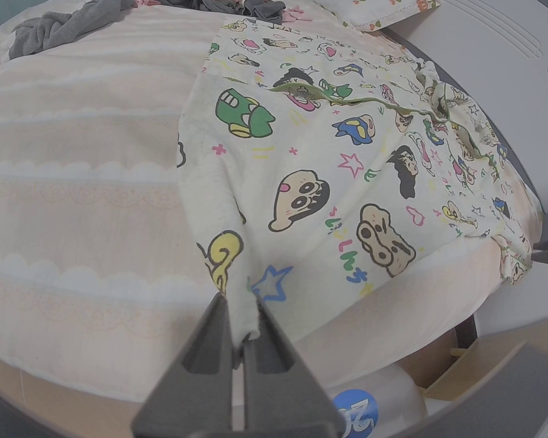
Operator: Estimate how far from the lens the surface at x=136, y=19 is.
a: 24.3 cm
b: 36.5 cm
c: 16.2 cm
Robot: a
Operator: Farther one, the surface at x=112, y=46 or the surface at x=252, y=107?
a: the surface at x=252, y=107
b: the surface at x=112, y=46
Robot: b
Operator: Is it the surface at x=164, y=235 or the surface at x=301, y=155 that's farther from the camera?
a: the surface at x=164, y=235
b: the surface at x=301, y=155
Robot: b
